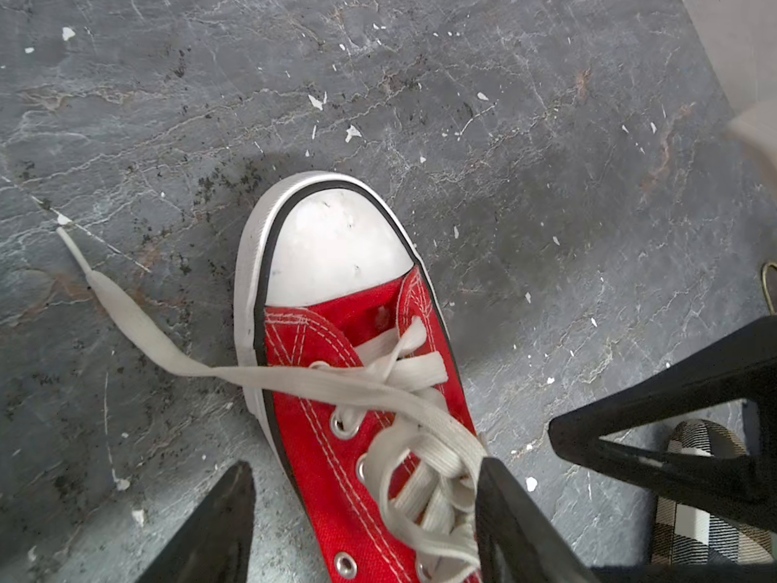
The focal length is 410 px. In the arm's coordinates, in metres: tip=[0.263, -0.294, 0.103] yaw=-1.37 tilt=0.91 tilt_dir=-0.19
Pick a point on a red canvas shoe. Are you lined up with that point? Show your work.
Red canvas shoe: at (348, 377)
Spot straight below the gripper: (300, 469)
Error right in the picture ≈ 0.008 m
Error up in the picture ≈ 0.027 m
Picture right, in the arm's axes = (cos(yaw), sin(yaw)) = (cos(-1.37), sin(-1.37)) = (0.199, -0.980)
Picture up, in the arm's axes = (-sin(yaw), cos(yaw)) = (0.980, 0.199)
Move = error right × picture right + error up × picture up = 0.008 × (0.199, -0.980) + 0.027 × (0.980, 0.199) = (0.028, -0.002) m
New position = tip + move = (0.263, -0.294) + (0.028, -0.002) = (0.291, -0.296) m
Length of the move = √(0.028² + (-0.002)²) = 0.028 m
Lined up (within 0.02 m)? 0.028 ≥ 0.02, so no
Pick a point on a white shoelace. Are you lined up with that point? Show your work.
White shoelace: at (430, 513)
Spot straight below the gripper: (300, 469)
Error right in the picture ≈ 0.033 m
Error up in the picture ≈ -0.011 m
Picture right, in the arm's axes = (cos(yaw), sin(yaw)) = (cos(-1.37), sin(-1.37)) = (0.199, -0.980)
Picture up, in the arm's axes = (-sin(yaw), cos(yaw)) = (0.980, 0.199)
Move = error right × picture right + error up × picture up = 0.033 × (0.199, -0.980) + (-0.011) × (0.980, 0.199) = (-0.004, -0.035) m
New position = tip + move = (0.263, -0.294) + (-0.004, -0.035) = (0.259, -0.329) m
Length of the move = √((-0.004)² + (-0.035)²) = 0.035 m
Lined up (within 0.02 m)? 0.035 ≥ 0.02, so no
